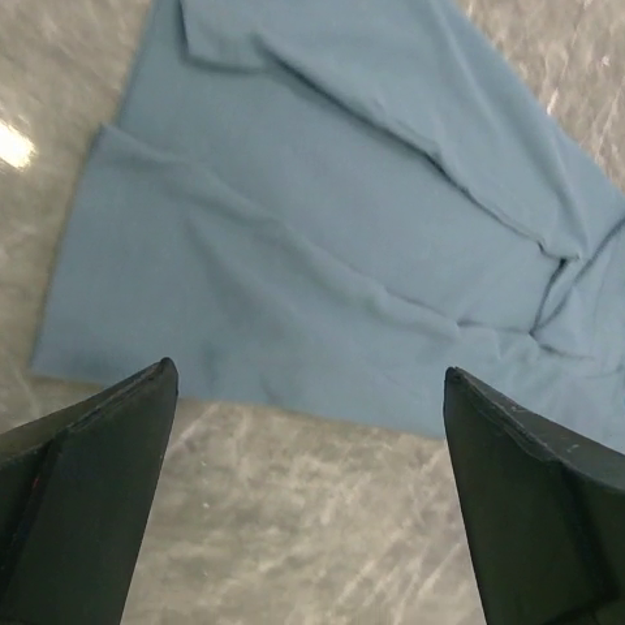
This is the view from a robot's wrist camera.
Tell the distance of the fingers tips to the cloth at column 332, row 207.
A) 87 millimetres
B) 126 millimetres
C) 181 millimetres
C
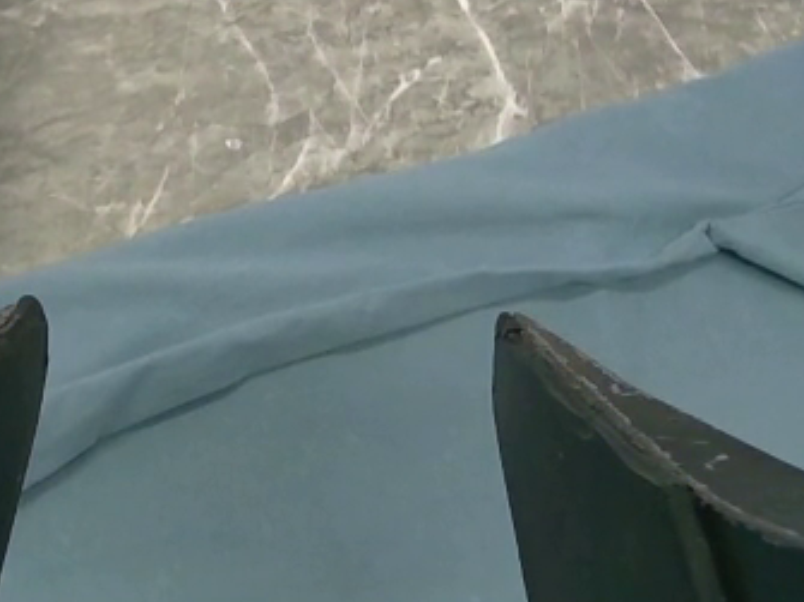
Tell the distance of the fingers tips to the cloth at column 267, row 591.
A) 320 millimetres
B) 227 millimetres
B
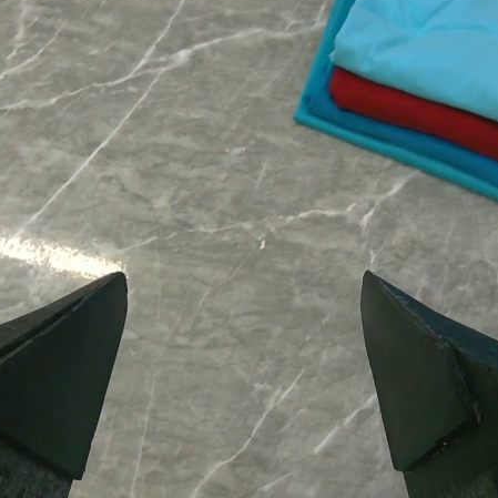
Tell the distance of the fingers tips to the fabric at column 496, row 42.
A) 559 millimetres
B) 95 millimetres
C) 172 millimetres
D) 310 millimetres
D
